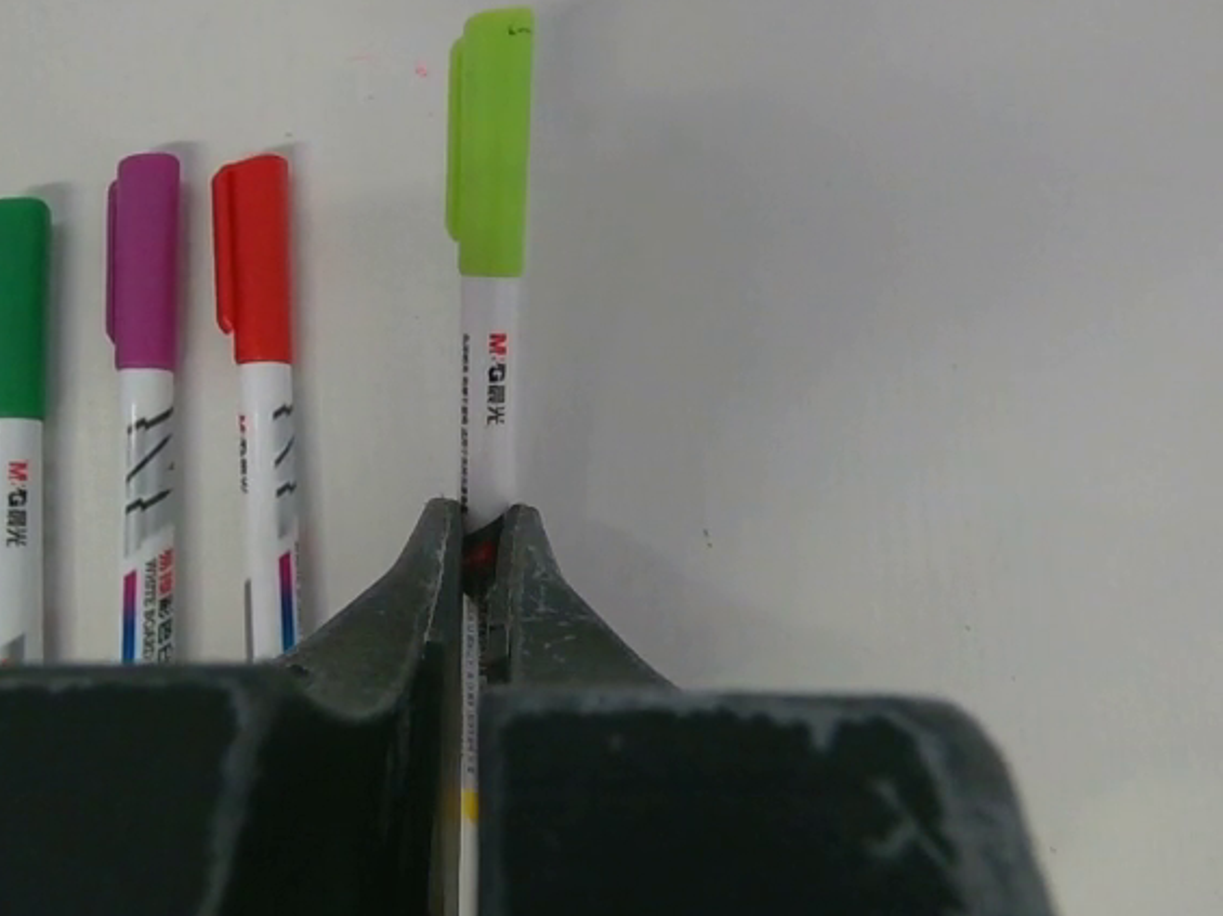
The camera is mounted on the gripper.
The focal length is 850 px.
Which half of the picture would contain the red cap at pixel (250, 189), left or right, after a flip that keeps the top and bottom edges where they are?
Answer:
Right
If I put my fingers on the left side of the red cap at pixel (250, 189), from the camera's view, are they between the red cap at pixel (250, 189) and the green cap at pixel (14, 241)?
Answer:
Yes
